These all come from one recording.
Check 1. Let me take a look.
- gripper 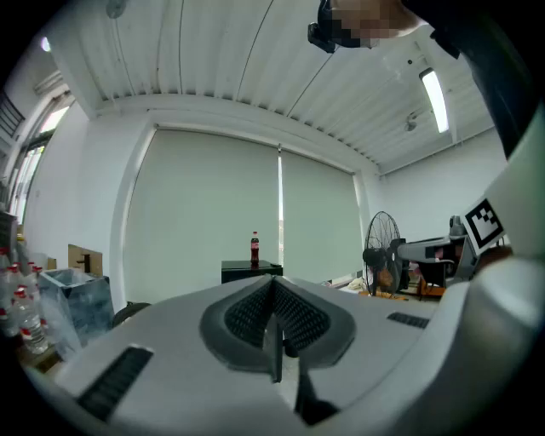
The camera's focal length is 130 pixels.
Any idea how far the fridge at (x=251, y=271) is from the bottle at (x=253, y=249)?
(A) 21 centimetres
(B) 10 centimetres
A
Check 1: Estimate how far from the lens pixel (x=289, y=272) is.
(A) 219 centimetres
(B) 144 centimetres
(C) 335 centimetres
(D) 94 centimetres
B
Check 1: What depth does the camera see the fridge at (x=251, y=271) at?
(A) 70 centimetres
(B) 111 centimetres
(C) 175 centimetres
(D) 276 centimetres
A
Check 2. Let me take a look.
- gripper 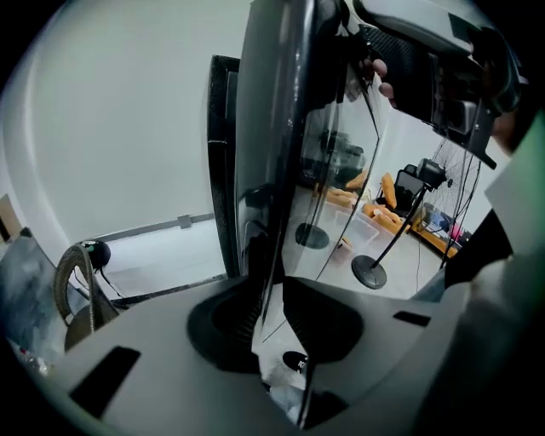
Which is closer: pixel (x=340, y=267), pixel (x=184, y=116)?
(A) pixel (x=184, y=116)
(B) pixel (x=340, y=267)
A
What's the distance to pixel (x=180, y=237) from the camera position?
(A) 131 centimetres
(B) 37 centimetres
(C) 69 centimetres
C
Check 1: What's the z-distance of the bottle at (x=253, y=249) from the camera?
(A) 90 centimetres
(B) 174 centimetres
A
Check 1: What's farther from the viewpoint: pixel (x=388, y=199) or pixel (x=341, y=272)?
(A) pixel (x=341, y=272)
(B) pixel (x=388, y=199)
B
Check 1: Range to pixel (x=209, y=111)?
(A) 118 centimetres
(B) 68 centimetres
A
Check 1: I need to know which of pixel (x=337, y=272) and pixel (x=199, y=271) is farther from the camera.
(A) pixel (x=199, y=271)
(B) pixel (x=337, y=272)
B
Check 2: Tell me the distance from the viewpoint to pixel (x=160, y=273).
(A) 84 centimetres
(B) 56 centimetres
B
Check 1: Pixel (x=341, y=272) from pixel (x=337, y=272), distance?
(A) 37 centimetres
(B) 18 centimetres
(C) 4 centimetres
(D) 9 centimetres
D
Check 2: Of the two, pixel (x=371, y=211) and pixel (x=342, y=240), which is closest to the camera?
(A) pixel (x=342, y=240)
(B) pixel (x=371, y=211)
A
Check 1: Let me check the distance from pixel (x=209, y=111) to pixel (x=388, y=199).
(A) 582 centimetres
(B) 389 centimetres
B
